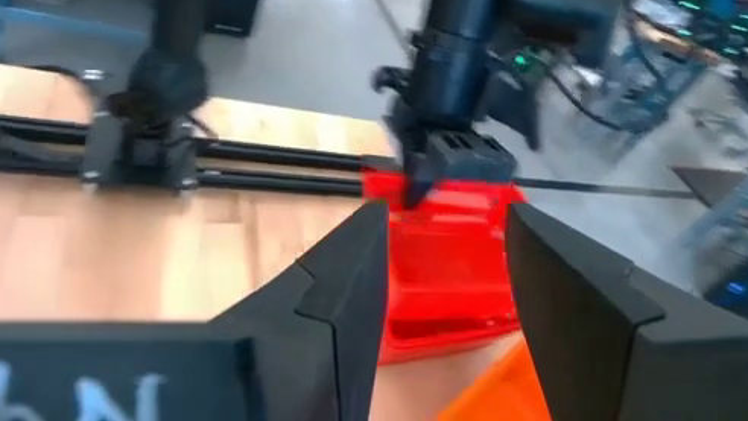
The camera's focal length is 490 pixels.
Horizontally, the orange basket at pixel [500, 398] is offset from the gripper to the right.
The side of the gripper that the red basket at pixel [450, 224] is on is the right.
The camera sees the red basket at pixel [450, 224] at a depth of 462 millimeters.
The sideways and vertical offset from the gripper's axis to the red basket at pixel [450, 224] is 39 millimeters right and 175 millimeters down.
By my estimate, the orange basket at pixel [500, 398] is 410 millimeters from the camera.
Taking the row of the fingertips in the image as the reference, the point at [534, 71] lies above it.
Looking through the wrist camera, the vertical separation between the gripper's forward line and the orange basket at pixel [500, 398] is 289 millimeters down.
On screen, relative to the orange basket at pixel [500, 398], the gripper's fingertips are higher.
